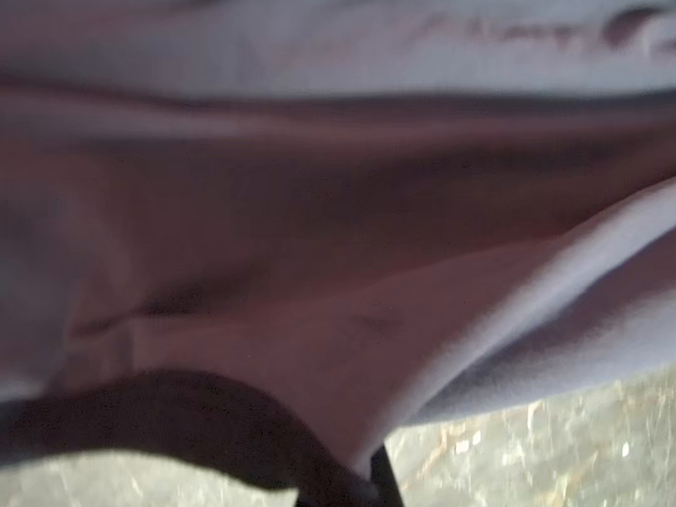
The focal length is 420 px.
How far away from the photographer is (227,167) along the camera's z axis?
0.451ft

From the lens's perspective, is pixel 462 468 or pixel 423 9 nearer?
pixel 423 9

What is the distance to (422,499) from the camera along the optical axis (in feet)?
0.677

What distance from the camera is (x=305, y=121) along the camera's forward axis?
5.39 inches

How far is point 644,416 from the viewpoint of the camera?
0.796ft

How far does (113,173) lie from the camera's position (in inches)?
5.17

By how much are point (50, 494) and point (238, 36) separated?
0.521 feet

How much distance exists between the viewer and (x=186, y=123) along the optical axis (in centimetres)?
13.1

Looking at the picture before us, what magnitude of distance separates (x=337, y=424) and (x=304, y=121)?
0.286 ft

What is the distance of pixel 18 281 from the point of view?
13.3 centimetres

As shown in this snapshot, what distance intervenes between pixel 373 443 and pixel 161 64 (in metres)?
0.114

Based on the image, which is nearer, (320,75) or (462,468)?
(320,75)

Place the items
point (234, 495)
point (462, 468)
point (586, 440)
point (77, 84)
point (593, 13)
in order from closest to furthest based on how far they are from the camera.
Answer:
1. point (77, 84)
2. point (593, 13)
3. point (234, 495)
4. point (462, 468)
5. point (586, 440)

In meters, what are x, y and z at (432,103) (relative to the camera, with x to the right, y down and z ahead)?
(0.033, -0.050, 0.144)

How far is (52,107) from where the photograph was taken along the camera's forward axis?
12.3 cm

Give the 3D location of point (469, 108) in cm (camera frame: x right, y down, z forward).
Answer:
(4.8, -4.9, 14.7)

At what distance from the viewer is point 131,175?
133 millimetres

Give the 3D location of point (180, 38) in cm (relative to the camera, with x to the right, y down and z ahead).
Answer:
(-4.8, -6.1, 12.4)

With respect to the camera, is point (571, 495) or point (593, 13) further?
point (571, 495)

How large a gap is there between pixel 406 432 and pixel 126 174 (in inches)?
5.96

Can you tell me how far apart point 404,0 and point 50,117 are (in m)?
0.114

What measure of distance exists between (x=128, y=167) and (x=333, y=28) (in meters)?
0.077

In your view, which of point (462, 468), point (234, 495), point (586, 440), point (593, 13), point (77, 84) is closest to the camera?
point (77, 84)
